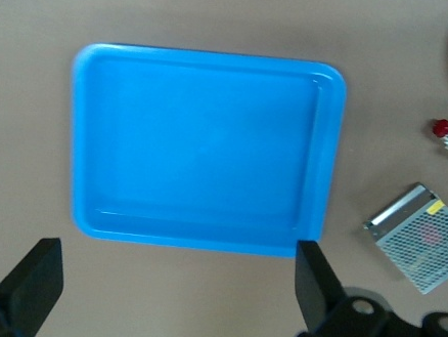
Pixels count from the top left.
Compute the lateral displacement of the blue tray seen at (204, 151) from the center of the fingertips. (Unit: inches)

Just about 0.4 inches to the right.

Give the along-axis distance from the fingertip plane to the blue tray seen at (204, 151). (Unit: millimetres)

Estimated 368 millimetres.

